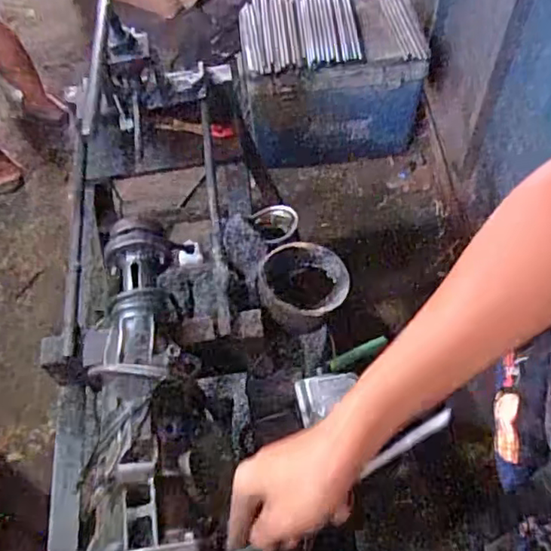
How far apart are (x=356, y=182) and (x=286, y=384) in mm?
1092

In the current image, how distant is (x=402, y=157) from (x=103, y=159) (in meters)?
1.044

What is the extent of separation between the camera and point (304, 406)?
752 mm

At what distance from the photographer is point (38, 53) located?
2537 millimetres

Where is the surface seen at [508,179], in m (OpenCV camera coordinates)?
(0.553, -0.227, 1.378)

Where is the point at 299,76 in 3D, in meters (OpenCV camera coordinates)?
(0.065, -0.532, 1.552)

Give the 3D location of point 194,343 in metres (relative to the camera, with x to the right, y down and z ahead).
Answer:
(-0.106, 0.088, 0.759)

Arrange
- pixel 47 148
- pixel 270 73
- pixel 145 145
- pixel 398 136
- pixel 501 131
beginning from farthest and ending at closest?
1. pixel 47 148
2. pixel 398 136
3. pixel 270 73
4. pixel 501 131
5. pixel 145 145

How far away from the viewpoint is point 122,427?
62.1 cm

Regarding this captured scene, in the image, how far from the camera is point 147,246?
770 mm

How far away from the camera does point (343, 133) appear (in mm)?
1717

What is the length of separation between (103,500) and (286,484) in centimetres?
31.5

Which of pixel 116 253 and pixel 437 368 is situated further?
pixel 116 253

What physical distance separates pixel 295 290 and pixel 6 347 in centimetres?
115.6

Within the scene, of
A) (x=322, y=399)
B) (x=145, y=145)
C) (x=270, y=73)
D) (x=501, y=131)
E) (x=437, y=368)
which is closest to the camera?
(x=437, y=368)

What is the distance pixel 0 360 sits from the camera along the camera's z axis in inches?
64.59

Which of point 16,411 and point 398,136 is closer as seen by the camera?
point 16,411

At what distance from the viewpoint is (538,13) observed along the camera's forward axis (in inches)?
42.02

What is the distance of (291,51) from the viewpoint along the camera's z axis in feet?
5.032

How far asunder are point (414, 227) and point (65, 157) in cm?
126.8

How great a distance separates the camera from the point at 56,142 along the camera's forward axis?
6.769 feet

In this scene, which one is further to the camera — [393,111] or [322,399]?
[393,111]

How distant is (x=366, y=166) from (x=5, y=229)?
3.937 ft
